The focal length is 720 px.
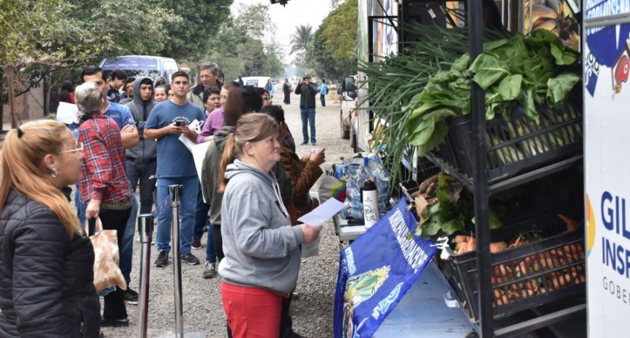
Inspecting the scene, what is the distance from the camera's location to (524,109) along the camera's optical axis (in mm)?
2531

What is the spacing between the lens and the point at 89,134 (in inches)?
223

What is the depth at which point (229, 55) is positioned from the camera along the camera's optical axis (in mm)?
78250

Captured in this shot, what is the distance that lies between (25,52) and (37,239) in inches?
670

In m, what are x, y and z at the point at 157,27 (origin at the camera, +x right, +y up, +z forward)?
(-6.92, 6.22, 31.73)

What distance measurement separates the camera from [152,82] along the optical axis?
30.3 ft

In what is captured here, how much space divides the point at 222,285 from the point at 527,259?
1.88 metres

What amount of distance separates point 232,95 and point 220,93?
7.40 ft

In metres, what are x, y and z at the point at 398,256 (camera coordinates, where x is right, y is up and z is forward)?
(0.42, -0.44, 3.61)

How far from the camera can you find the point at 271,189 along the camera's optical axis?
13.0 ft

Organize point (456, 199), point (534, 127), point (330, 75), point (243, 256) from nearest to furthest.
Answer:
point (534, 127), point (456, 199), point (243, 256), point (330, 75)

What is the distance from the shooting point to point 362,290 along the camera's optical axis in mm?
3605

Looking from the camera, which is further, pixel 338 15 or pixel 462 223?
pixel 338 15

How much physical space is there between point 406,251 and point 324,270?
4.47 m

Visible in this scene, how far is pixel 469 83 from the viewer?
2592mm

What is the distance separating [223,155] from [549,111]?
92.8 inches

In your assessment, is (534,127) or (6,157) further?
(6,157)

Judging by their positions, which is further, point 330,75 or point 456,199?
point 330,75

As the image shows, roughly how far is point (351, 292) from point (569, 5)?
176cm

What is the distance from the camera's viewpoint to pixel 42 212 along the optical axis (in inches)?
122

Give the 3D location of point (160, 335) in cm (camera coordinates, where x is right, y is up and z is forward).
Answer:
(-127, -137, 594)

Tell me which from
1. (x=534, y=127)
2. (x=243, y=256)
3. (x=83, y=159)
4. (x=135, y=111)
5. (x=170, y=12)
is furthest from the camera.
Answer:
(x=170, y=12)

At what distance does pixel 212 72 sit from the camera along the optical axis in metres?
10.2
